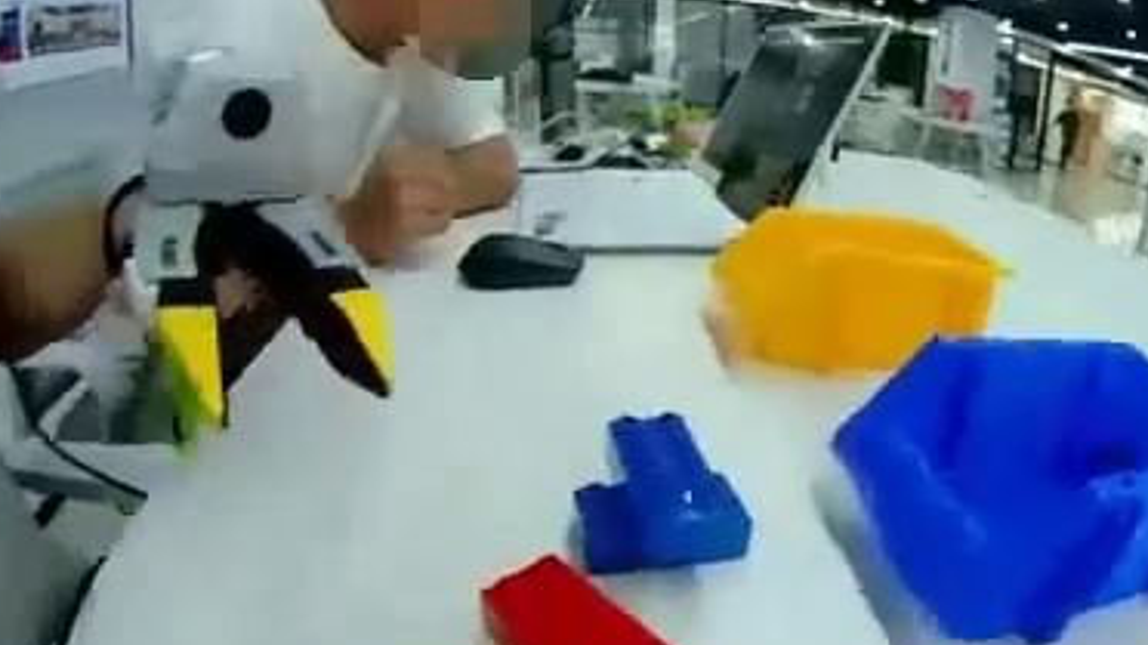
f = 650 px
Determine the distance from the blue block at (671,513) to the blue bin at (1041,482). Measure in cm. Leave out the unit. 20.7
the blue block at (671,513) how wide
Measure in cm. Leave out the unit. 5.8
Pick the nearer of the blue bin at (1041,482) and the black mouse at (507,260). blue bin
